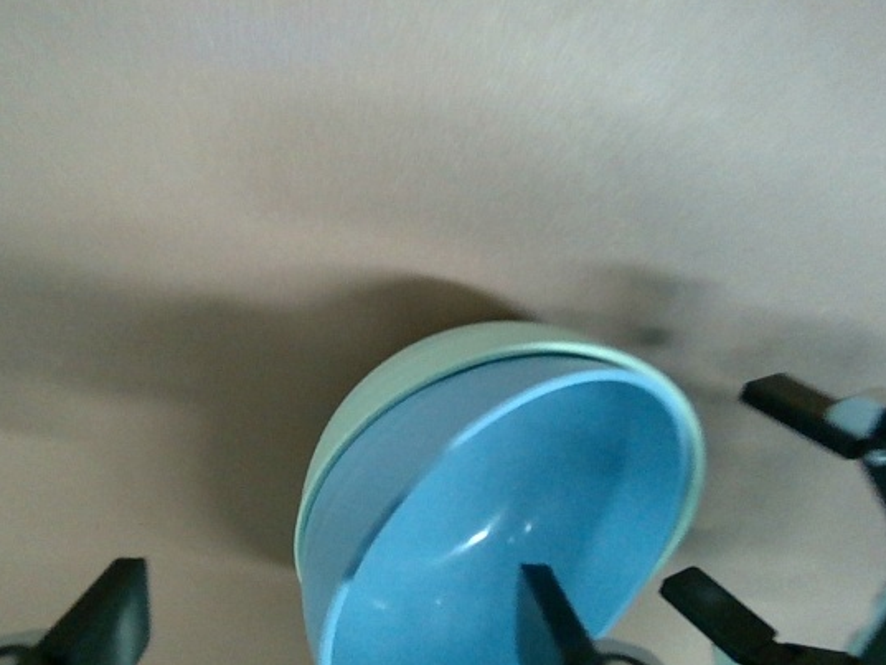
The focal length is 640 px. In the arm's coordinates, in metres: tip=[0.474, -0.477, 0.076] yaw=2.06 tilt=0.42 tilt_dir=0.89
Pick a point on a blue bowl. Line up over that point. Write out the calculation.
Blue bowl: at (553, 457)
Spot straight below the gripper: (333, 598)
Offset right in the image ≈ 0.090 m
Offset up in the image ≈ -0.013 m, after correcting for the viewing angle (in raw pixels, the point is above the landing spot)
Image right, in the arm's axes = (cos(yaw), sin(yaw)) = (cos(2.06), sin(2.06)) = (-0.470, 0.883)
Image up, in the arm's axes = (-sin(yaw), cos(yaw)) = (-0.883, -0.470)
Move = offset right · image right + offset up · image up = 0.090 · (-0.470, 0.883) + (-0.013) · (-0.883, -0.470) = (-0.031, 0.086) m
New position = tip + move = (0.474, -0.477) + (-0.031, 0.086) = (0.443, -0.391) m
Length of the move = √((-0.031)² + 0.086²) = 0.091 m
Lined up already (within 0.02 m)? 0.091 ≥ 0.02, so no
